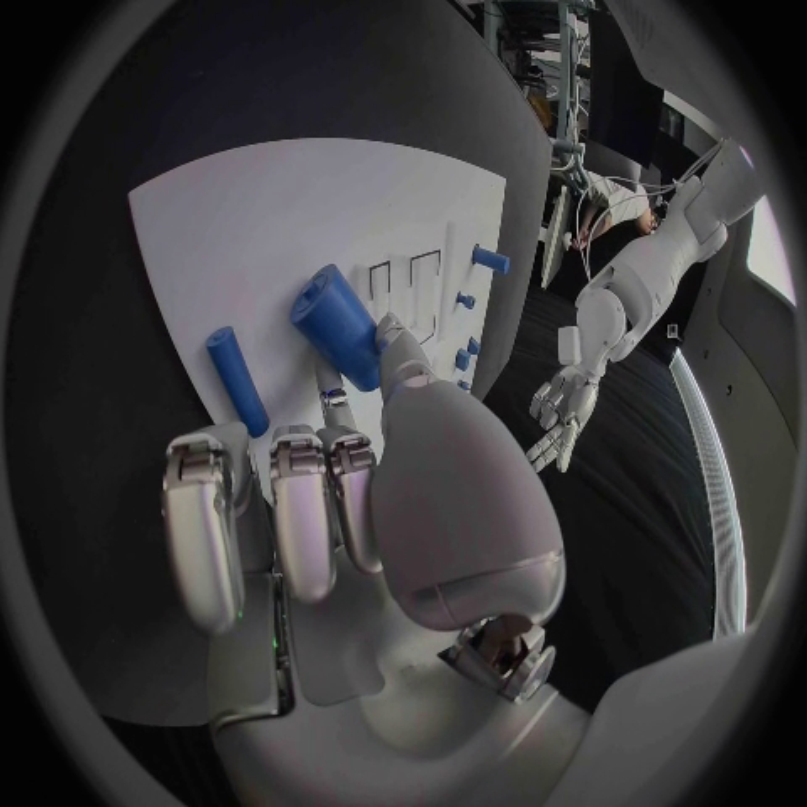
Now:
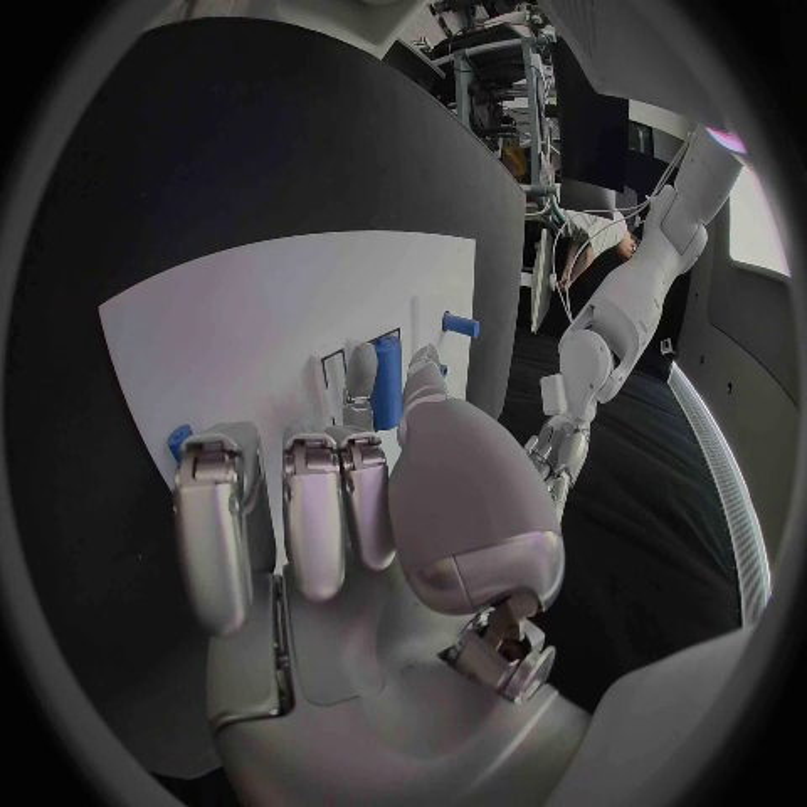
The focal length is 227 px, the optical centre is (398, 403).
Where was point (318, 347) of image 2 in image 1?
[363, 256]
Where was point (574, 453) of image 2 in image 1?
[583, 403]
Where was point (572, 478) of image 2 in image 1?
[580, 426]
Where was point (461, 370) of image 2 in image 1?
[482, 307]
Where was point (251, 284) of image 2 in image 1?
[296, 179]
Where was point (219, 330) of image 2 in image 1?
[259, 224]
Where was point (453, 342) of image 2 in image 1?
[480, 275]
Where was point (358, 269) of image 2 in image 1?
[402, 184]
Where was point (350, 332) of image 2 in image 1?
[391, 246]
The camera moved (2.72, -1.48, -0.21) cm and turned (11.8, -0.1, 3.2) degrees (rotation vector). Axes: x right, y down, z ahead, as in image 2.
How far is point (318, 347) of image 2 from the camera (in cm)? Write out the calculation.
In image 1: (363, 256)
Lens distortion: too large to triangulate
Depth by eye ≈ 15.2 cm
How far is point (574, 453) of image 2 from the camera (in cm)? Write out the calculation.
In image 1: (583, 403)
Lens distortion: too large to triangulate
Depth by eye ≈ 28.0 cm
